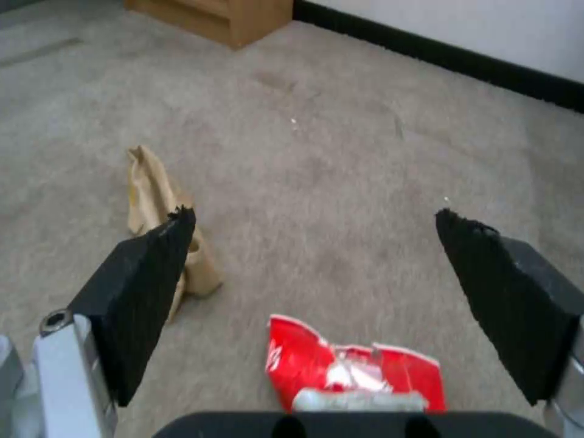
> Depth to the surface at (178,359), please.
10.9 inches
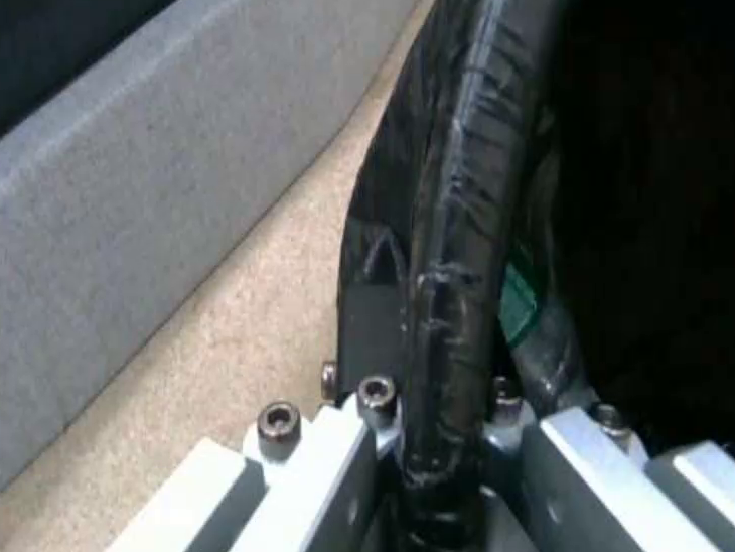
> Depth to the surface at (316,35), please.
20.5 inches
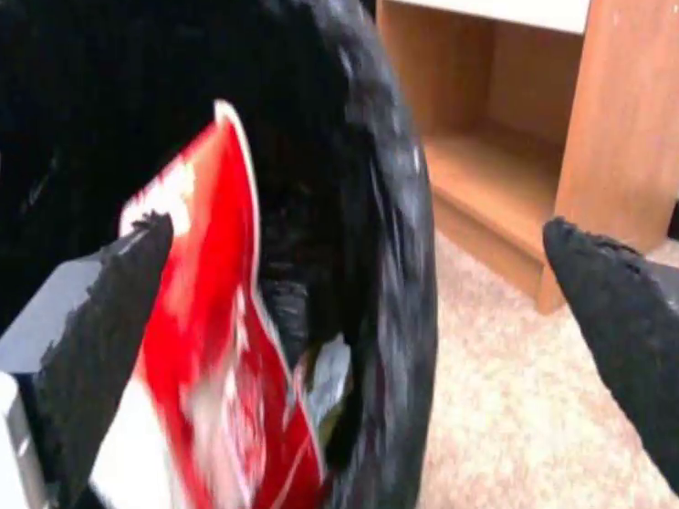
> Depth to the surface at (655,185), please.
26.5 inches
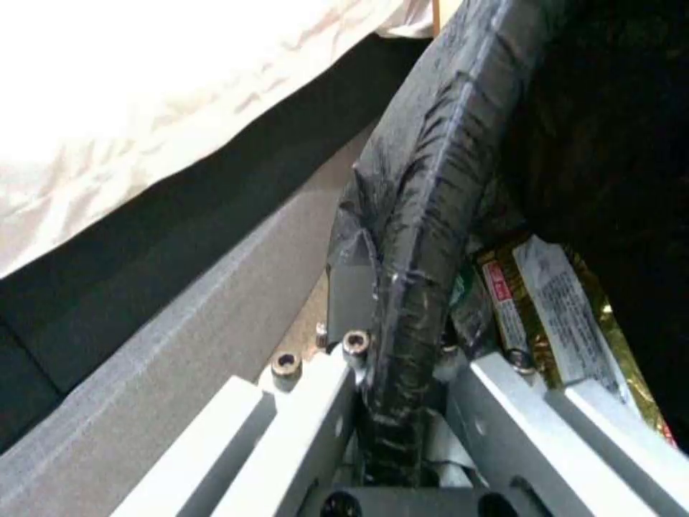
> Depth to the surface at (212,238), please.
19.2 inches
